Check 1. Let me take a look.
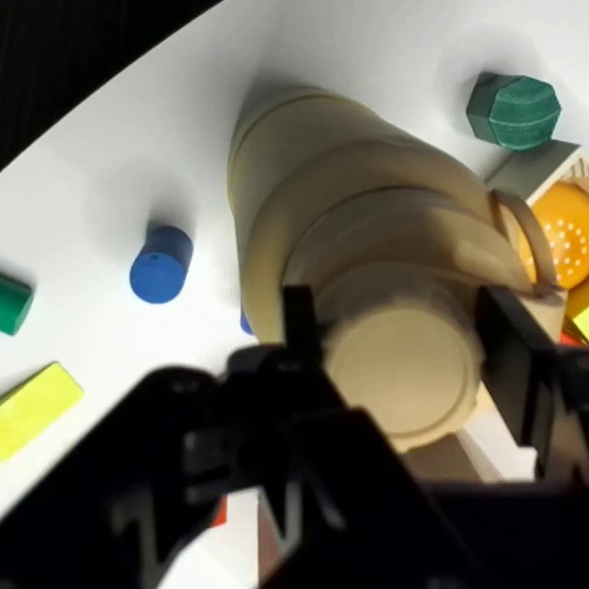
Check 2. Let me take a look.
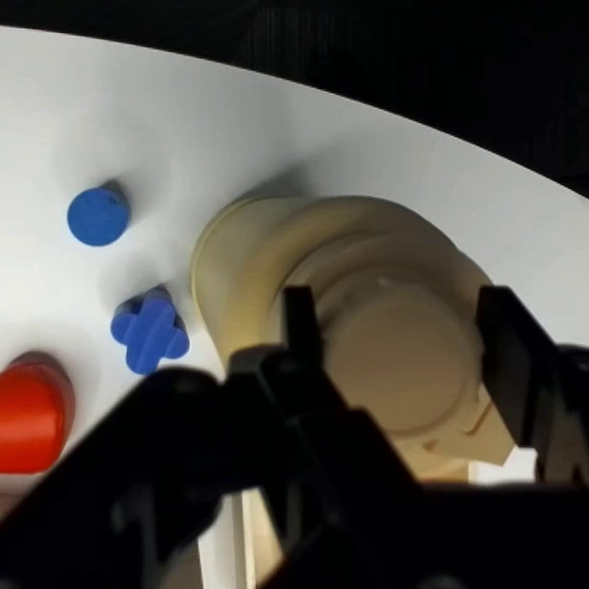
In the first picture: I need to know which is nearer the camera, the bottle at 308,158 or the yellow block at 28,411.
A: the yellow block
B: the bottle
B
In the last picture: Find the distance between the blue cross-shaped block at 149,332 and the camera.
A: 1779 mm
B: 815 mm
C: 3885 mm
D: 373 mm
D
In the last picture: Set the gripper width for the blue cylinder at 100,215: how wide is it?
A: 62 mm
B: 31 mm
B
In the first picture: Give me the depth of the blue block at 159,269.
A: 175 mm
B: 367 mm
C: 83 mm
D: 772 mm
B
